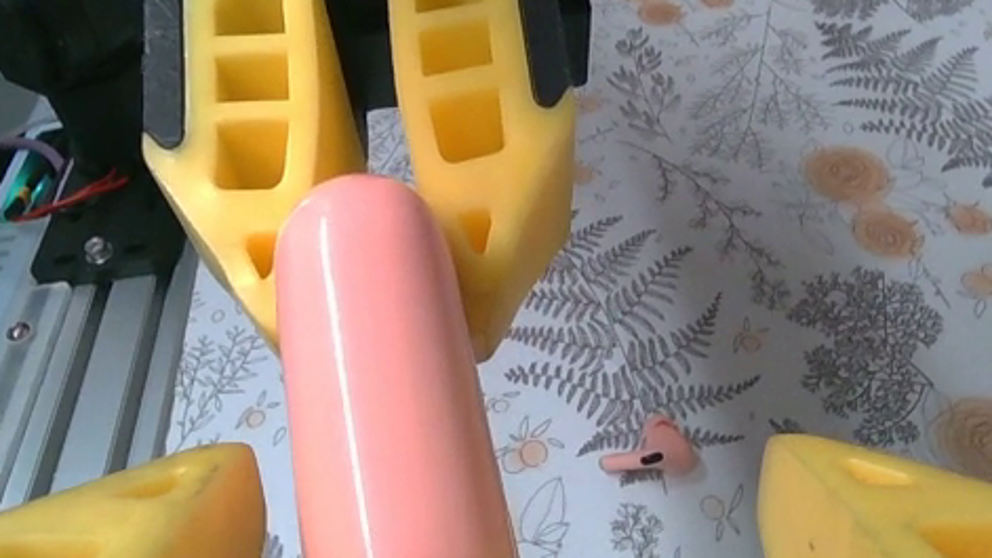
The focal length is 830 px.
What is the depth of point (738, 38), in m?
0.499
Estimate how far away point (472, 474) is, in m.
0.086
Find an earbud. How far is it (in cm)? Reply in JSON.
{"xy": [666, 451], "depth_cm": 29.0}
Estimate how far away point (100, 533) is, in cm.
7.1
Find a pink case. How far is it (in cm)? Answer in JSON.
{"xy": [403, 514], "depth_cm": 8.2}
